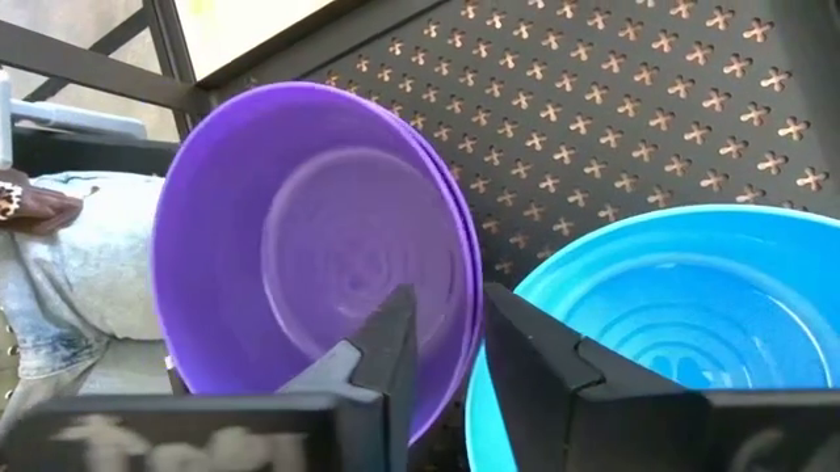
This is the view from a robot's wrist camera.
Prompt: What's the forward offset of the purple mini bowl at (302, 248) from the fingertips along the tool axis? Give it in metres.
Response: 0.071 m.

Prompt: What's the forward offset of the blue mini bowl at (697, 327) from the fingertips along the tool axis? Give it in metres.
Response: 0.021 m.

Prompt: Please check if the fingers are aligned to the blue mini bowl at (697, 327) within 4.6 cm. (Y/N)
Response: N.

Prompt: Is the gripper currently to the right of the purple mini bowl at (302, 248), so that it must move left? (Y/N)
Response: Y.

